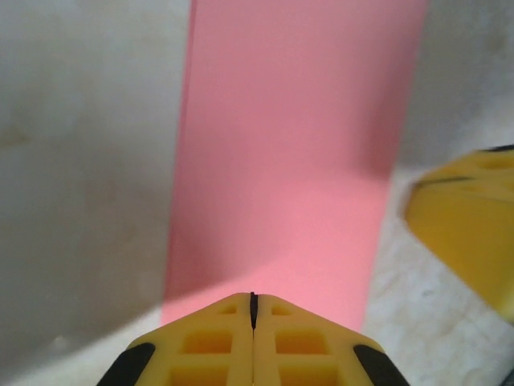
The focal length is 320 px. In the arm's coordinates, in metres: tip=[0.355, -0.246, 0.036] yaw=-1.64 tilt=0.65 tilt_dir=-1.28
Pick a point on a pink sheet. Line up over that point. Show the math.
Pink sheet: at (297, 88)
Spot straight below the gripper: (222, 284)
Error right in the image ≈ 0.030 m
Error up in the image ≈ 0.065 m
Image right, in the arm's axes = (cos(yaw), sin(yaw)) = (cos(-1.64), sin(-1.64)) = (-0.069, -0.998)
Image up, in the arm's axes = (-sin(yaw), cos(yaw)) = (0.998, -0.069)
Move = error right * image right + error up * image up = 0.030 * (-0.069, -0.998) + 0.065 * (0.998, -0.069) = (0.063, -0.034) m
Target = tip + move = (0.355, -0.246) + (0.063, -0.034) = (0.418, -0.280) m
Length of the move = sqrt(0.063^2 + (-0.034)^2) = 0.072 m
Lined up before the move (within 0.02 m)? 0.072 >= 0.02, so no
